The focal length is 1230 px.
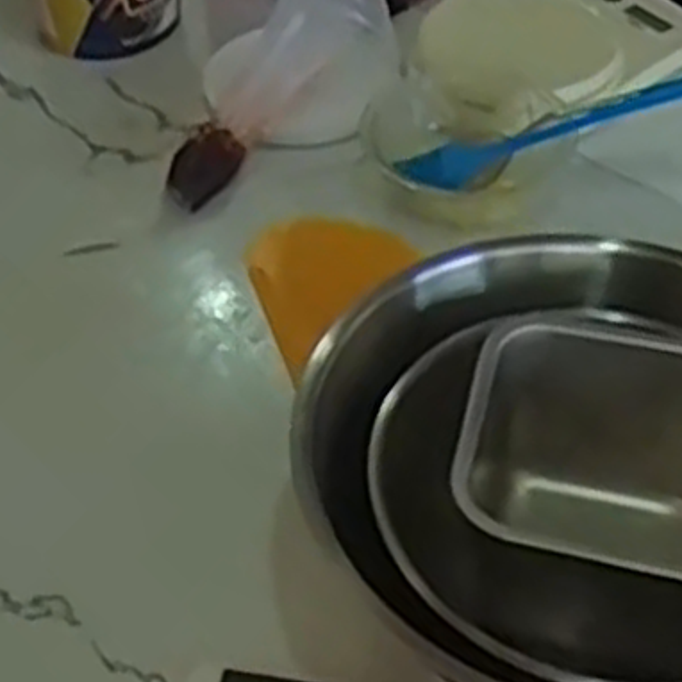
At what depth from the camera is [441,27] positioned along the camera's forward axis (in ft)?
2.58

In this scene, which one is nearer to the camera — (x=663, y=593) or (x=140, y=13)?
(x=663, y=593)

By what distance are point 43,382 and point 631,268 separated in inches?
14.28

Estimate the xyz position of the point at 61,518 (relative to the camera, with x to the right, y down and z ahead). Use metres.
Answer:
(-0.161, 0.102, 0.706)

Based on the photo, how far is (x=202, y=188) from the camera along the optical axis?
733mm

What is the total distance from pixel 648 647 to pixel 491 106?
1.173ft

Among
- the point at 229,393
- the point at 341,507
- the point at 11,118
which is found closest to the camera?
the point at 341,507

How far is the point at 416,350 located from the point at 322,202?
20.9 centimetres

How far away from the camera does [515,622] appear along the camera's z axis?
51.8 cm

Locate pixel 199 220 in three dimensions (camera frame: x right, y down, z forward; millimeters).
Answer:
(-85, -72, 729)

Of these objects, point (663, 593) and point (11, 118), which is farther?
point (11, 118)

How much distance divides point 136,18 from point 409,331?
1.263 ft

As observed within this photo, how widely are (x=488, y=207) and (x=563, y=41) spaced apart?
0.506 ft

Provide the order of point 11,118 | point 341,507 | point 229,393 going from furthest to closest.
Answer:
point 11,118 → point 229,393 → point 341,507

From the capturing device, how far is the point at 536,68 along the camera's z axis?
0.76m

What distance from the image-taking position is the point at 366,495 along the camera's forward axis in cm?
51.8

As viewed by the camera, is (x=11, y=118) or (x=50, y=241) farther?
(x=11, y=118)

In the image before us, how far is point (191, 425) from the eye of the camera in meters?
0.71

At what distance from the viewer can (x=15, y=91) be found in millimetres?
820

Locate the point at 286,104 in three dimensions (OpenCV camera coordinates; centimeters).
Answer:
(-3.4, -14.9, 76.7)

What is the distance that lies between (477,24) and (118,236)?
26.6cm

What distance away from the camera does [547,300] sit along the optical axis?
21.10 inches

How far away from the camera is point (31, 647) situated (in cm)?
63.0
